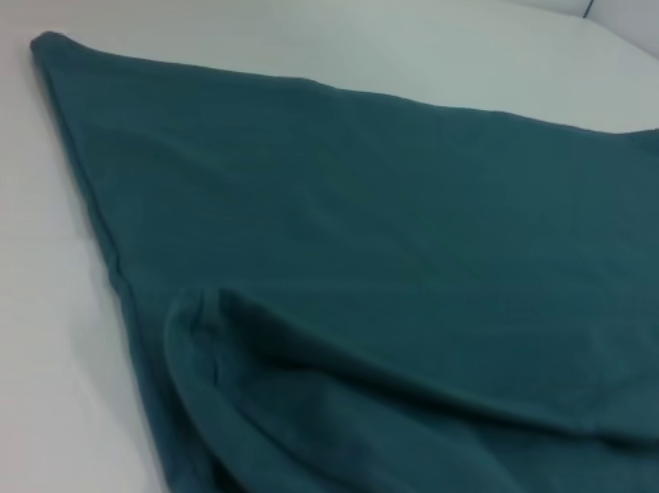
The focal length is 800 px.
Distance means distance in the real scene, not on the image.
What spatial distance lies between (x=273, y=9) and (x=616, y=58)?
0.48m

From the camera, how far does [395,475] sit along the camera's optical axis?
272 millimetres

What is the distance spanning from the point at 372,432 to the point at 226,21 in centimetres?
44.3

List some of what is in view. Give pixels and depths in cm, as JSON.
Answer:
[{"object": "shirt", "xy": [424, 211], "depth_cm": 45.8}]

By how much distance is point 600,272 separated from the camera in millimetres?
463

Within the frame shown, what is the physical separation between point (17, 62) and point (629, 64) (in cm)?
76.0

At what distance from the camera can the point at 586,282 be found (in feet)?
1.46

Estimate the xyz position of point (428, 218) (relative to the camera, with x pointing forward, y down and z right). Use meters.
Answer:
(0.452, -0.016, 0.056)

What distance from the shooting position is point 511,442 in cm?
30.8

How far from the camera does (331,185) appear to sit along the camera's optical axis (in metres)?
0.45

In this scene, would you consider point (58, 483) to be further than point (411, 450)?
No

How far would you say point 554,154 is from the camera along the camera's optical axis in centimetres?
60.7

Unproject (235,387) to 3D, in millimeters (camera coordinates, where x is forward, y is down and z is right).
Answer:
(283, 50, -33)

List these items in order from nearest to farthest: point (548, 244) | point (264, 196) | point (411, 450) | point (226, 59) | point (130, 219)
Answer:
point (411, 450)
point (130, 219)
point (264, 196)
point (548, 244)
point (226, 59)

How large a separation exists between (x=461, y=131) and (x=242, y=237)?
0.873 feet

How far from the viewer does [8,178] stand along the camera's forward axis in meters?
0.35

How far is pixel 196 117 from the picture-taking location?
1.533 feet

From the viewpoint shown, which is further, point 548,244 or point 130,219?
point 548,244
